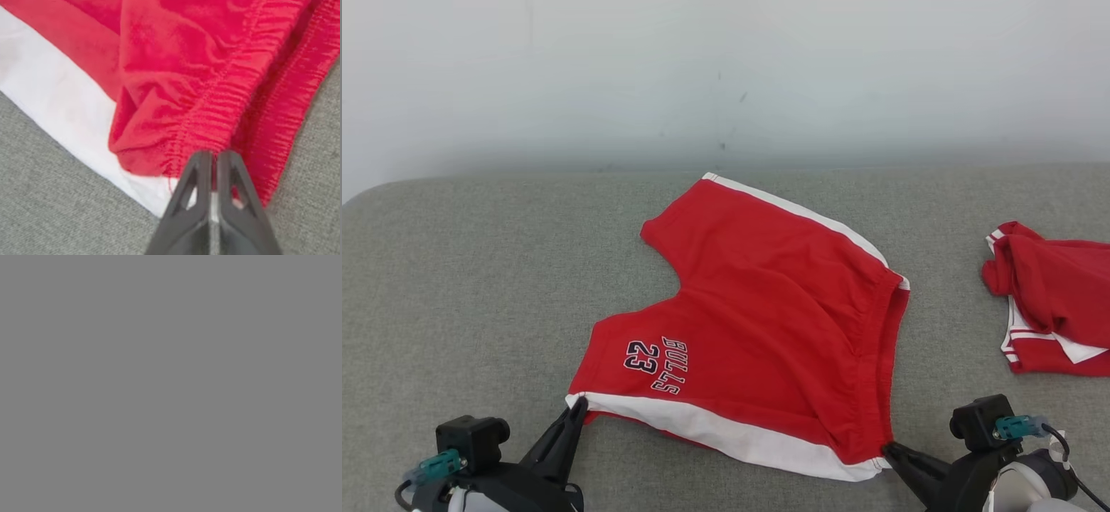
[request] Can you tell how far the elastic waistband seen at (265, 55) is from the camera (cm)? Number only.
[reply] 11.7
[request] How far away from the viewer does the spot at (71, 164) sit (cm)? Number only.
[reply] 15.8
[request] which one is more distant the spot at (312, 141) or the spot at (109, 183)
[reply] spot at (109, 183)
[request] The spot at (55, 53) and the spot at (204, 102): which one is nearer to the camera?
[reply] spot at (204, 102)
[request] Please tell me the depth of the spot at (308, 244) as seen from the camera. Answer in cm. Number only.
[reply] 11.1
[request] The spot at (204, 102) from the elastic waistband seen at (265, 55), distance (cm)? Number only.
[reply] 2.5
